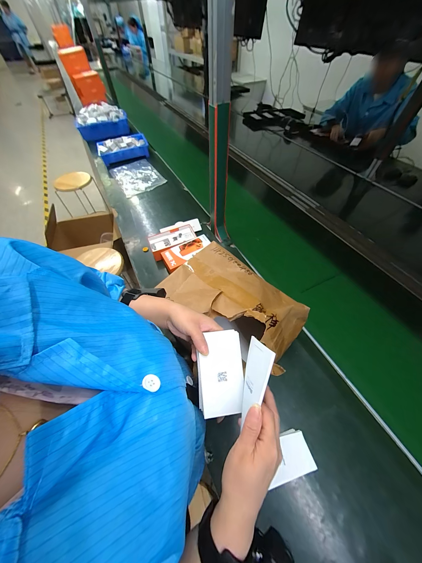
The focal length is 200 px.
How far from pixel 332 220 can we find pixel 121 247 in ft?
4.146

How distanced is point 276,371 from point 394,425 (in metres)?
0.353

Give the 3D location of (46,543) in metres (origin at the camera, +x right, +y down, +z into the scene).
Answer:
(-0.101, 0.161, 0.122)

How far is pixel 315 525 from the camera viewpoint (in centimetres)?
37.5

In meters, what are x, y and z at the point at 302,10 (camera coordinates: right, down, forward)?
(0.475, -1.409, 1.030)

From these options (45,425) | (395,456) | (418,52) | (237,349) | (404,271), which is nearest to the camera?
(45,425)

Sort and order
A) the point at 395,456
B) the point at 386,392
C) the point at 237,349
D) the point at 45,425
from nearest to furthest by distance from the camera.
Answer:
the point at 45,425
the point at 237,349
the point at 395,456
the point at 386,392

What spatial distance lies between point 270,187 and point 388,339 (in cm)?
86.3

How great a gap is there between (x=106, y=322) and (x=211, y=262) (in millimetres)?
349

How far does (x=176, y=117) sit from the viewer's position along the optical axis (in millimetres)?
1744

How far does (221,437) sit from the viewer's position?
47.0 cm

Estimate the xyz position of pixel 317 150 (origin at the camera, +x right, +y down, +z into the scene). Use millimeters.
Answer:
(753, -924, 1396)

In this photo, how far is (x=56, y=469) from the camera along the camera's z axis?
13.6cm

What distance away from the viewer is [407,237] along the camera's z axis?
1.152 meters

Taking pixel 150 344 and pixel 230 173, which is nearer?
pixel 150 344

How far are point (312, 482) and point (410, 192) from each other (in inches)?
54.92

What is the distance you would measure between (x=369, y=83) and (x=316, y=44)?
47.0 centimetres

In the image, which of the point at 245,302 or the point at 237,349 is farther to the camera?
the point at 245,302

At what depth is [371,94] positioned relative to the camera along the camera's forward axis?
1319 mm

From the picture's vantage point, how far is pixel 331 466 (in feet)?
1.373

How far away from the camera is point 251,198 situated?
106.2cm

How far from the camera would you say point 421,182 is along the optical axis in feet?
3.472

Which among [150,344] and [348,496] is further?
[348,496]
